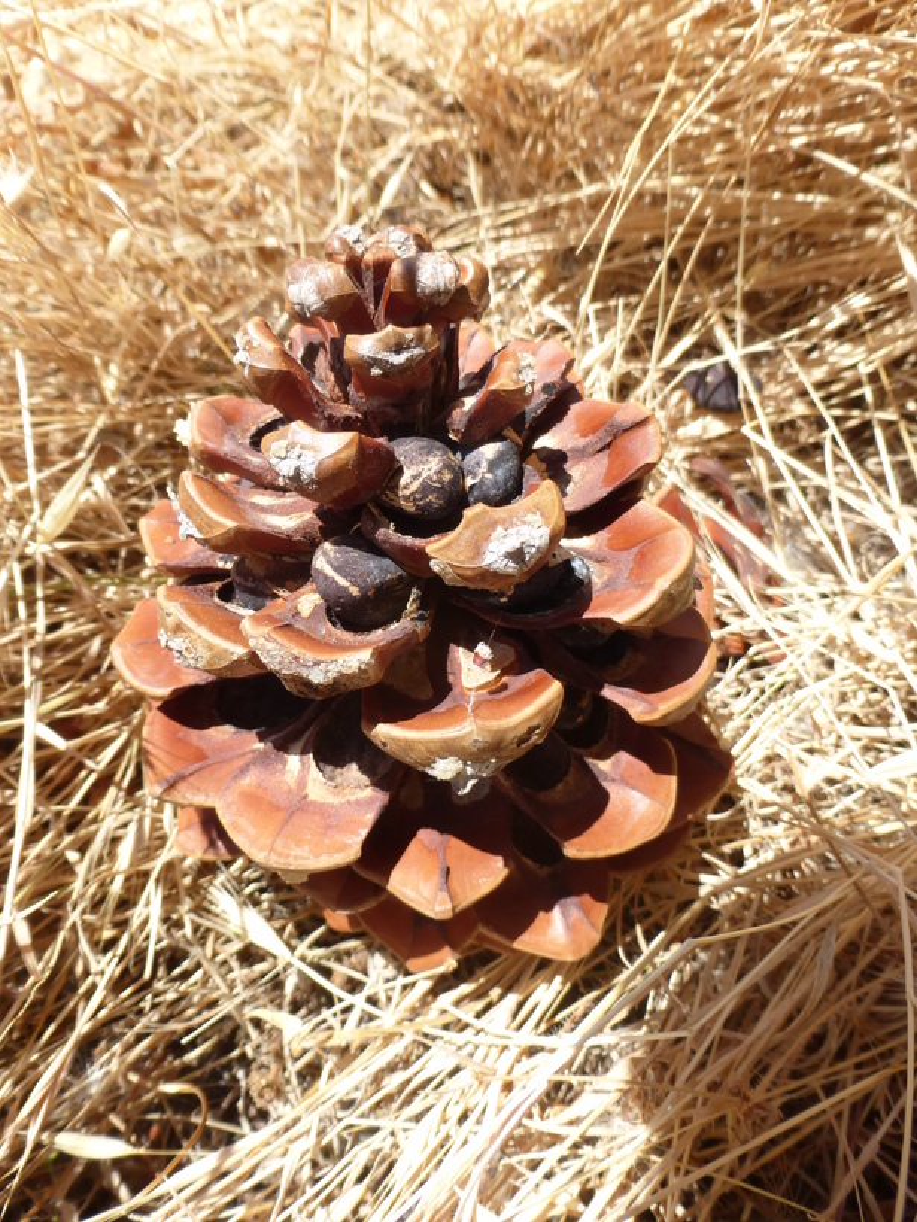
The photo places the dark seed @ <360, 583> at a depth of 18 cm.
